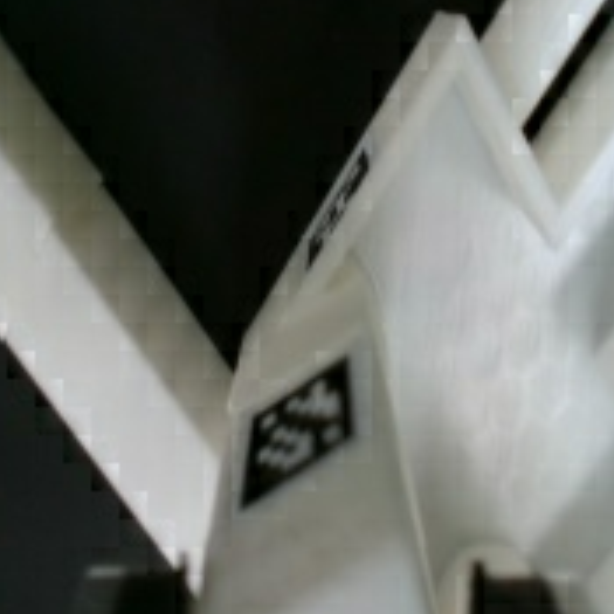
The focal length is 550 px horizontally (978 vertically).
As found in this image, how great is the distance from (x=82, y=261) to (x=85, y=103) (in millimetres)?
32

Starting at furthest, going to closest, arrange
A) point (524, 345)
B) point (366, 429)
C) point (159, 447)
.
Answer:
point (524, 345) → point (159, 447) → point (366, 429)

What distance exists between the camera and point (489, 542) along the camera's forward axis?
0.163 metres

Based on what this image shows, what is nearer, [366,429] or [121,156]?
[366,429]

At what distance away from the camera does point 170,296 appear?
0.491 feet

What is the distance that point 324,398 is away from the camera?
8.4 cm

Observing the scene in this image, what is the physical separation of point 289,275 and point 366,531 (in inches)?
3.19

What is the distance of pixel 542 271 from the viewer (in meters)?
0.150

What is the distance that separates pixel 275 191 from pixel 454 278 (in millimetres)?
50

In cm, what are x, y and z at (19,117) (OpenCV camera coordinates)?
(-7.1, -2.6, 13.5)

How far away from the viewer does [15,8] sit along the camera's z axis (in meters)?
0.143

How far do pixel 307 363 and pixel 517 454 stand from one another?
0.088 metres

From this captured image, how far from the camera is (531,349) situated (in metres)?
0.153

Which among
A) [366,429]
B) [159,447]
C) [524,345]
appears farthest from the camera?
[524,345]

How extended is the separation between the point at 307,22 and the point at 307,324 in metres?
0.053

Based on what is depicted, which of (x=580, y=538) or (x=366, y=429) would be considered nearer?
(x=366, y=429)

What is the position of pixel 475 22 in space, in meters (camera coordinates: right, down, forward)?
(0.042, -0.040, 0.141)

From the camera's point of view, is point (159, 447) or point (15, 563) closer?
point (159, 447)

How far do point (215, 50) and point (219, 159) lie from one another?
16 mm

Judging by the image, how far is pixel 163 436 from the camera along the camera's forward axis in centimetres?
13.2

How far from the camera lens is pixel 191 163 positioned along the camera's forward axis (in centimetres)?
14.9

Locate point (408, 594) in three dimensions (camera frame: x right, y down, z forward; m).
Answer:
(0.012, 0.019, 0.064)

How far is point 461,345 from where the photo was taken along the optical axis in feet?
0.505
